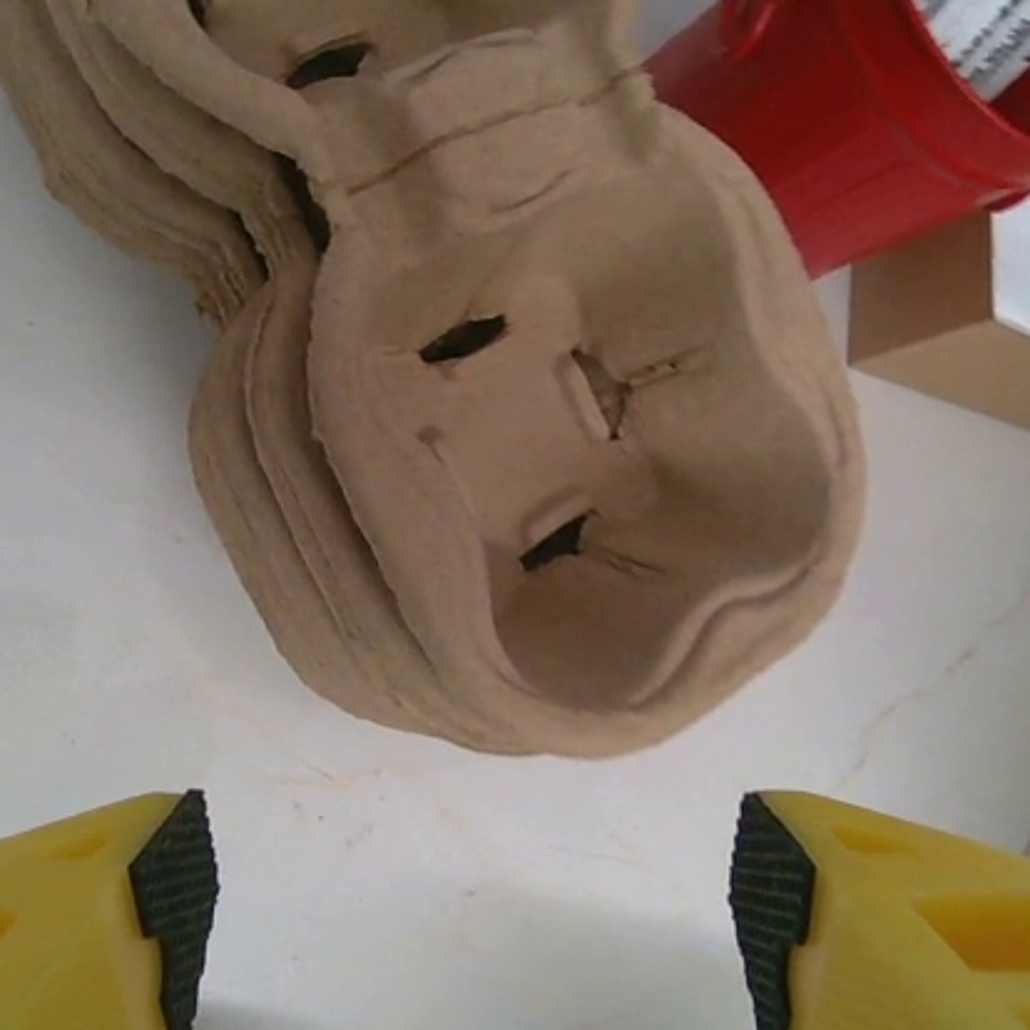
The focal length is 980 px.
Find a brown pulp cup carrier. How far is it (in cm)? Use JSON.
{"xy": [528, 446], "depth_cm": 20.8}
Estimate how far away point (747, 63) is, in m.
0.25
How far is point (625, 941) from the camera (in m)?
0.27
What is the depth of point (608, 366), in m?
0.21
